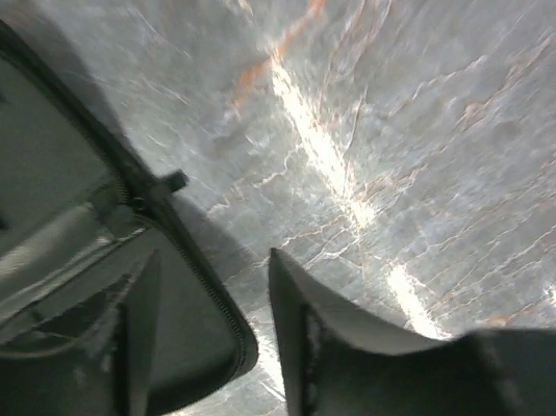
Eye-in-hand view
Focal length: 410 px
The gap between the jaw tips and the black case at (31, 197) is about 10.8 centimetres.
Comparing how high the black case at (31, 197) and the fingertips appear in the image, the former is higher.
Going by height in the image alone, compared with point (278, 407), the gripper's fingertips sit higher.
